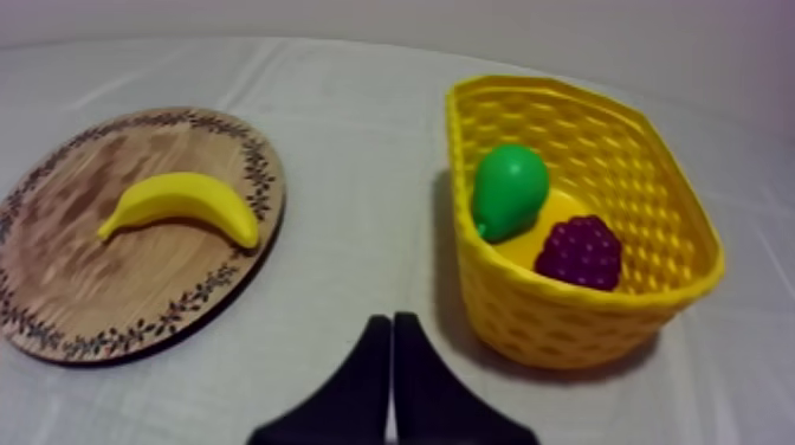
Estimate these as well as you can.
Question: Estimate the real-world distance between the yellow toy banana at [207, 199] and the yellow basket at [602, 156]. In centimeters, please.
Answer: 33.0 cm

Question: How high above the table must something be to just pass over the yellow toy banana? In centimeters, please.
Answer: 3.9 cm

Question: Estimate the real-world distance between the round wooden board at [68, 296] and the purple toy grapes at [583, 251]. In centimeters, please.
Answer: 38.6 cm

